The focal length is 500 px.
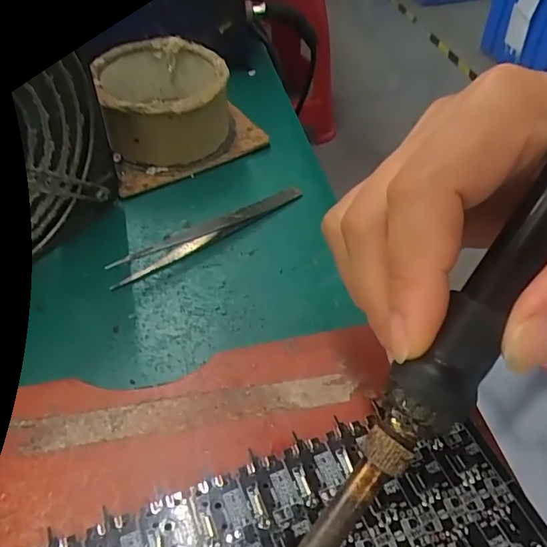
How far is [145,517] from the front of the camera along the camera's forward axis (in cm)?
15.1

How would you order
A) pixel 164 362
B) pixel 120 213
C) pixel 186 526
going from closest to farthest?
pixel 186 526, pixel 164 362, pixel 120 213

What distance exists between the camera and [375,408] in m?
0.178

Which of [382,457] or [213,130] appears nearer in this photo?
[382,457]

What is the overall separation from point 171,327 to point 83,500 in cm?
10.1

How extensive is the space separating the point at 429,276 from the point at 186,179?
0.226 meters

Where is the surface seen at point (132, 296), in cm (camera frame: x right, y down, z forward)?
(-7.3, 1.2, 25.7)

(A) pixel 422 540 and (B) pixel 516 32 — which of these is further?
(B) pixel 516 32

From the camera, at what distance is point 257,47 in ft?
1.419

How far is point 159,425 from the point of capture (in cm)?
17.3

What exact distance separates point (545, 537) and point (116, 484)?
133 mm

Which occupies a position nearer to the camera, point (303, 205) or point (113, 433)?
point (113, 433)

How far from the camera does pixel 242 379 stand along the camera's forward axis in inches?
7.35

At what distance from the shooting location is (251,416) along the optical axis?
17.7 cm

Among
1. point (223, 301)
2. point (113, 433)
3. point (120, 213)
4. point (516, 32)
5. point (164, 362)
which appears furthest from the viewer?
point (516, 32)

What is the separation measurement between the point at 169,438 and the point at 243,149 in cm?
21.9

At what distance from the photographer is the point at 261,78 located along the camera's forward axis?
41.5 cm

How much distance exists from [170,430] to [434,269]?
4.15 inches

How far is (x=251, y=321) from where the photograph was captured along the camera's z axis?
0.251 m

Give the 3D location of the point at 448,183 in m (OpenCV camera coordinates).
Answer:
(0.042, -0.022, 0.121)

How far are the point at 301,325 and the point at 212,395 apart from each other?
82 millimetres

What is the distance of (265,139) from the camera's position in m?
0.342

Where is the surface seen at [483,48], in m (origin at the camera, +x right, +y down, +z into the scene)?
(0.835, -0.896, 1.985)
